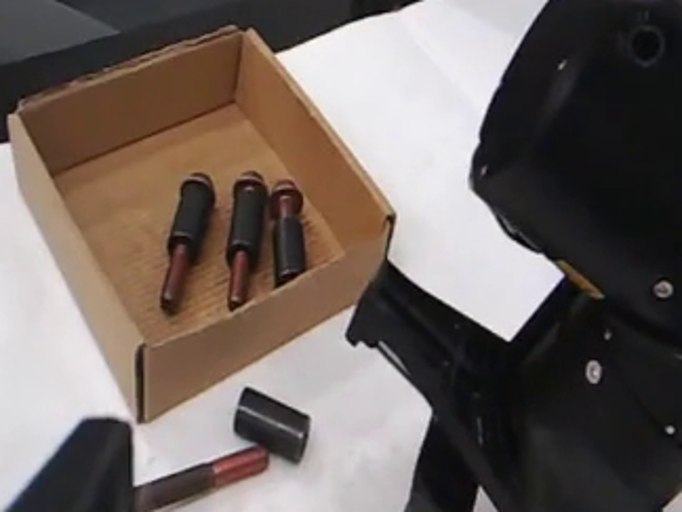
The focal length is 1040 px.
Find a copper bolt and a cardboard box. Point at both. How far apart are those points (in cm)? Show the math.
Copper bolt: pixel (205, 479), depth ≈ 39.5 cm
Cardboard box: pixel (106, 144), depth ≈ 53.8 cm
Difference in the image plane ≈ 15.0 cm
Depth difference = 53.8 − 39.5 = 14.3 cm
Total distance = √(difference in the image plane² + depth difference²) = √(15.0² + 14.3²) = 20.7 cm
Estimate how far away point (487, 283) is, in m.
0.496
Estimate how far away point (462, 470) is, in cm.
33.7
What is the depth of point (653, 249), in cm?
25.0
